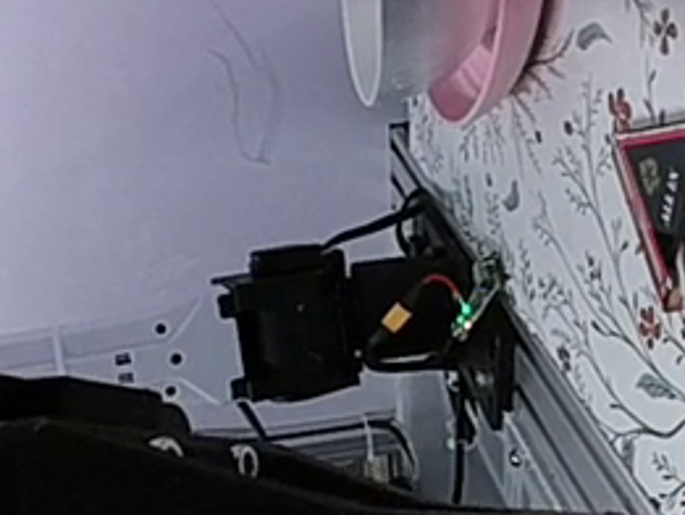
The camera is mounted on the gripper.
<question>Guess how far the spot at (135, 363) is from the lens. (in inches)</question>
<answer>19.2in</answer>
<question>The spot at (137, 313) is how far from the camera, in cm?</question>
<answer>49.2cm</answer>
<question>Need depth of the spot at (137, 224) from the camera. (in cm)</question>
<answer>73.1cm</answer>
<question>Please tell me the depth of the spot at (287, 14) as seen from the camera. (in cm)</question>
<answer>67.9cm</answer>
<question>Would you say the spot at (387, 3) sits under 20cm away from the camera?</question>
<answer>no</answer>
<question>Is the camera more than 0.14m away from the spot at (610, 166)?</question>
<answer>yes</answer>
